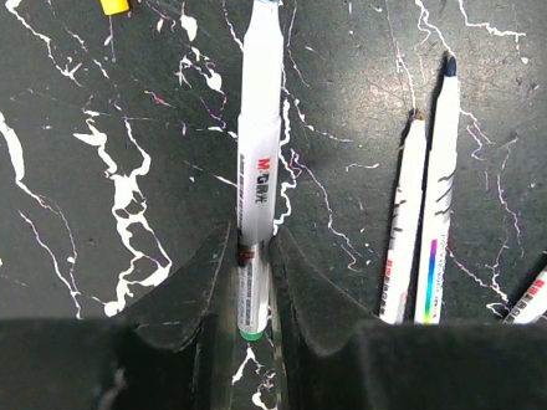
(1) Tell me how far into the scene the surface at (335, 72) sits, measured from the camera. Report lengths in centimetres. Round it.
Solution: 18 cm, roughly.
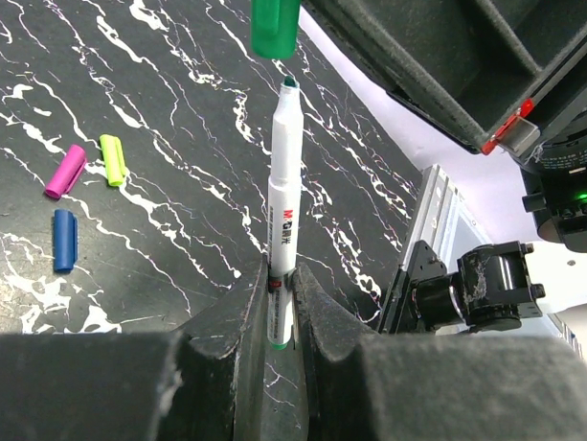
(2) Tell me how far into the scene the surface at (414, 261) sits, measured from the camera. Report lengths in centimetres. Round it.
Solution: 52 cm, roughly.
